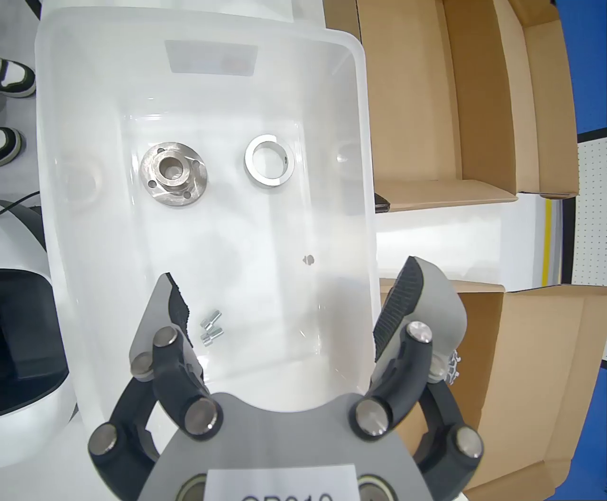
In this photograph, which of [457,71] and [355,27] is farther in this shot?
[457,71]

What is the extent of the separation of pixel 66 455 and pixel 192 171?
306mm

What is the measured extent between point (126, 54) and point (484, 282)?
52.0 centimetres

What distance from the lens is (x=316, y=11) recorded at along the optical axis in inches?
9.54

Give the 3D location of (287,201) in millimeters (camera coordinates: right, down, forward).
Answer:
(-8, -53, 251)

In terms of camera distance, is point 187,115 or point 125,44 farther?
point 187,115

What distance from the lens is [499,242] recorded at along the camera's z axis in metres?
0.363

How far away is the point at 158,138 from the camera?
0.211 metres

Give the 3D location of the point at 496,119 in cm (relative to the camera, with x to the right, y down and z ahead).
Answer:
(25.9, -16.9, 26.1)

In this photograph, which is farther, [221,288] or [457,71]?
[457,71]

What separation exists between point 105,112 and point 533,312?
54.7cm

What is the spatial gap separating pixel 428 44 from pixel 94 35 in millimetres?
392

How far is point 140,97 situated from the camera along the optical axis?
0.196m

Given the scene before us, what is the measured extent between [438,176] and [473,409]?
0.325 metres

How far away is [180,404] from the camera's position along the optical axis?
2.40 inches

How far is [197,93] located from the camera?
0.649 ft

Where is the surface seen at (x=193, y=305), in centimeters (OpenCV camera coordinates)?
(-10.2, 5.6, 23.2)

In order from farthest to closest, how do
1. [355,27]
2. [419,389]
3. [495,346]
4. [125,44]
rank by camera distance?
[495,346] > [355,27] > [125,44] > [419,389]

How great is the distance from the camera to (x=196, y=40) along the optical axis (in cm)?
14.0

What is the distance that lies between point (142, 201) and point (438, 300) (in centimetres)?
24.5

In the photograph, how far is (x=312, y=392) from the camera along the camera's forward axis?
27.5 centimetres

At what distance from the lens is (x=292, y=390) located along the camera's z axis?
269 millimetres

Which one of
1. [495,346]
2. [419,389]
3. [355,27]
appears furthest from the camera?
[495,346]
